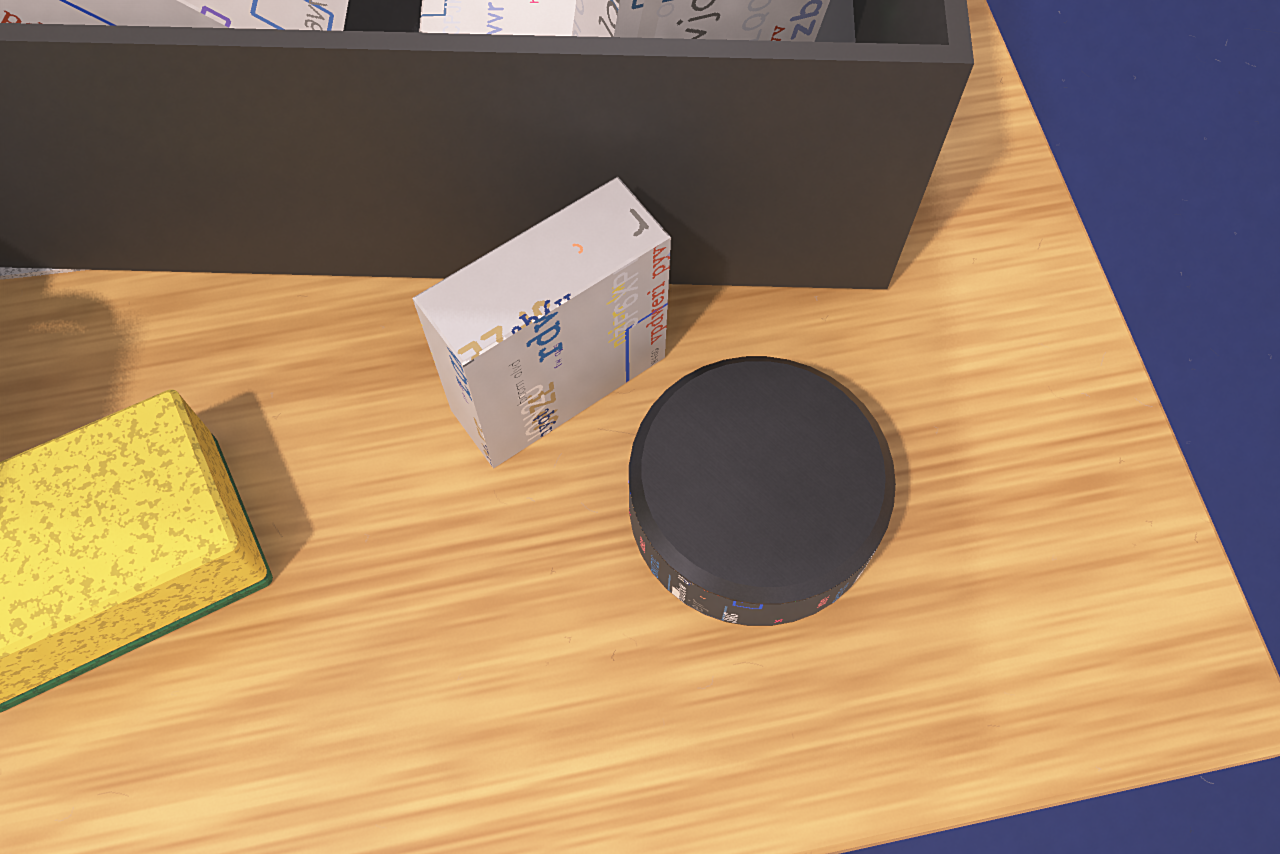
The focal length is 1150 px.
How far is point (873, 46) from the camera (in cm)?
31.9
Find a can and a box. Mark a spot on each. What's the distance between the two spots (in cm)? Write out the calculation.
Can: pixel (759, 490), depth ≈ 35.8 cm
Box: pixel (550, 320), depth ≈ 33.9 cm
Offset across the image ≈ 8.2 cm
Depth offset = 35.8 - 33.9 = 1.9 cm
Straight-line distance = sqrt(offset across the image^2 + depth offset^2) = sqrt(8.2^2 + 1.9^2) = 8.4 cm
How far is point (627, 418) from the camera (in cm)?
40.7
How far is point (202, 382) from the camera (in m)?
0.412
